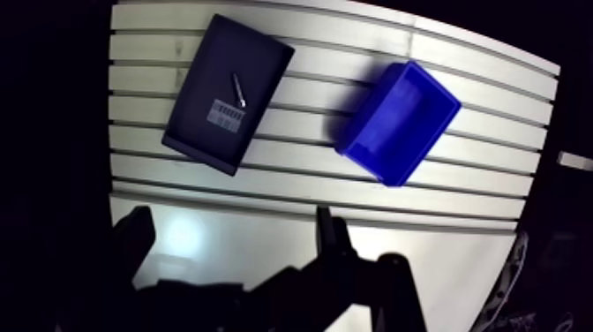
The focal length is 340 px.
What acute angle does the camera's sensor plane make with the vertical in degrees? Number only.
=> 72
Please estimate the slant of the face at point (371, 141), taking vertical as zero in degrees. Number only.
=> 88
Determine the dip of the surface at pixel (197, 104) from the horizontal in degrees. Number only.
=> 0
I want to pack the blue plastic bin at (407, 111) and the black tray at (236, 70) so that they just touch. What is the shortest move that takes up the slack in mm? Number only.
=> 113
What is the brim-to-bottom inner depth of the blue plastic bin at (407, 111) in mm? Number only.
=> 73
